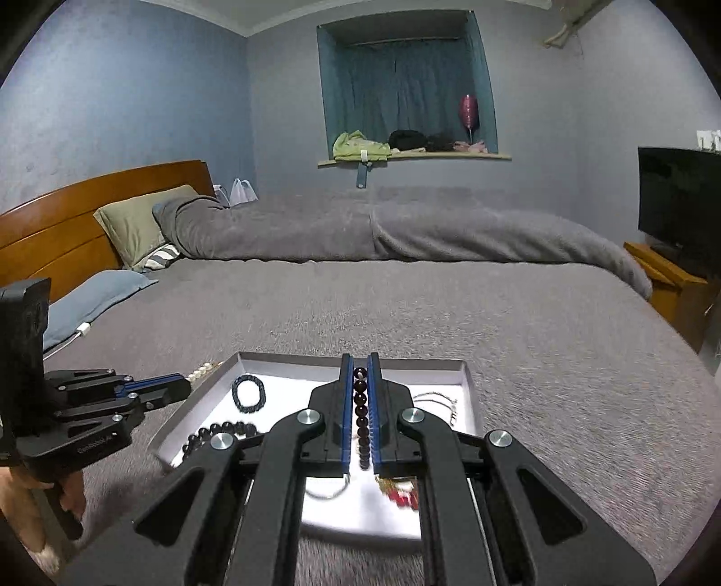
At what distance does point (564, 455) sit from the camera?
16.2 centimetres

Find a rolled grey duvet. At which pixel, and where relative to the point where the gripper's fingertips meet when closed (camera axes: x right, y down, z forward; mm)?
(405, 230), offset (129, -210, 593)

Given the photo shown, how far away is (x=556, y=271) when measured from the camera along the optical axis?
52.8 centimetres

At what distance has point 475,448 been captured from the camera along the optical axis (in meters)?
0.064

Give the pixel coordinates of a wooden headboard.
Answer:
[54, 216]

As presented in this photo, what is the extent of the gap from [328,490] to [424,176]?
226.7 cm

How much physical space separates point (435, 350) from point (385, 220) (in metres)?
0.490

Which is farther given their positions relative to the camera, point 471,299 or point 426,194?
point 426,194

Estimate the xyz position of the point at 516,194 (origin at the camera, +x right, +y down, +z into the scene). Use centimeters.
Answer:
(130.1, -82.5, 189.7)

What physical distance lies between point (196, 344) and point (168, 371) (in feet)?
0.272

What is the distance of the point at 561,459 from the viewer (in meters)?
0.160

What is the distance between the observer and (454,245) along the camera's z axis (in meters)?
0.673

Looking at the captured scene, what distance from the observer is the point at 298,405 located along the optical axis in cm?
29.3

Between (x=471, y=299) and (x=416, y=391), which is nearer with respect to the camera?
(x=416, y=391)

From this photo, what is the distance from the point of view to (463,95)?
2.073 m

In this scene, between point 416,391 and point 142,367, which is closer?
point 416,391

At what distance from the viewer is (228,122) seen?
187.2 centimetres

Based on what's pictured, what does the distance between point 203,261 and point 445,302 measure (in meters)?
0.950

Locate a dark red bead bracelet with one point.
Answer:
(360,405)

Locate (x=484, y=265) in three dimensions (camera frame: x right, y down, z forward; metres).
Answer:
(0.308, -0.072, 0.623)

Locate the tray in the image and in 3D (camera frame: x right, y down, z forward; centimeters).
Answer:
(464,374), at (11.4, 8.4, 27.1)
